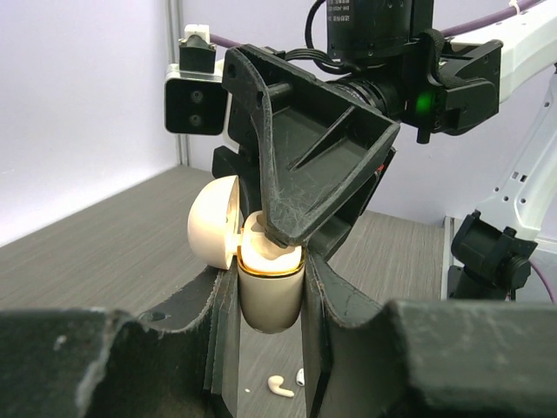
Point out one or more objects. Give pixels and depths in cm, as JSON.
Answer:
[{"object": "cream charging case", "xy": [271, 295], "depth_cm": 10.1}, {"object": "white earbud", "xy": [264, 250], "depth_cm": 10.5}]

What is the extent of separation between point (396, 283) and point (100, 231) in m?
0.544

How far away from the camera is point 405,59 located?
0.242 meters

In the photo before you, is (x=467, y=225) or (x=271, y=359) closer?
(x=271, y=359)

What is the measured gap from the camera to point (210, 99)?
0.764 feet

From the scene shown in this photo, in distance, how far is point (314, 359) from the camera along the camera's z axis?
8.1 centimetres

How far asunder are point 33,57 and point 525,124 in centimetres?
90.5

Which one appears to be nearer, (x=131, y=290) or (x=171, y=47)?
(x=131, y=290)

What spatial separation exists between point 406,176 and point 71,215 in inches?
28.32

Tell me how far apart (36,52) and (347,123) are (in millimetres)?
671

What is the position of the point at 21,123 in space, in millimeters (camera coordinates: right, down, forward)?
(-455, -155, 596)

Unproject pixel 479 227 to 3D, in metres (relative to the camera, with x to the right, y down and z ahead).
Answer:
(0.262, 0.022, 0.442)

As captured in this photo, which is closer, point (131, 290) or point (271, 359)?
point (271, 359)

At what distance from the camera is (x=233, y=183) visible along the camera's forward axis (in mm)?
121

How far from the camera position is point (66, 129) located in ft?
2.211

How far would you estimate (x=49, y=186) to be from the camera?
2.197 feet

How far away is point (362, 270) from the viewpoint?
579mm

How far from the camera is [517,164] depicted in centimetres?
40.9
